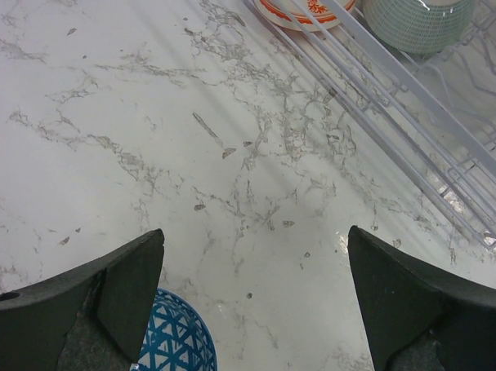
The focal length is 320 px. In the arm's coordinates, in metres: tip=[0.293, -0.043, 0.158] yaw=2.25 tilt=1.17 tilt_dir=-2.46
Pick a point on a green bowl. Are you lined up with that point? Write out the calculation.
Green bowl: pixel (414, 26)
Spot straight below the gripper: (259, 264)
Offset right in the picture ≈ 0.150 m
Offset up in the picture ≈ 0.219 m
Picture right, in the arm's axes = (cos(yaw), sin(yaw)) = (cos(2.25), sin(2.25)) = (-0.628, 0.778)
Picture up, in the arm's axes = (-sin(yaw), cos(yaw)) = (-0.778, -0.628)
Move = offset right × picture right + offset up × picture up = 0.150 × (-0.628, 0.778) + 0.219 × (-0.778, -0.628) = (-0.265, -0.021) m
Target = tip + move = (0.293, -0.043) + (-0.265, -0.021) = (0.028, -0.064) m
Distance to move = √((-0.265)² + (-0.021)²) = 0.266 m
Lined up (within 0.02 m)? 0.266 ≥ 0.02, so no
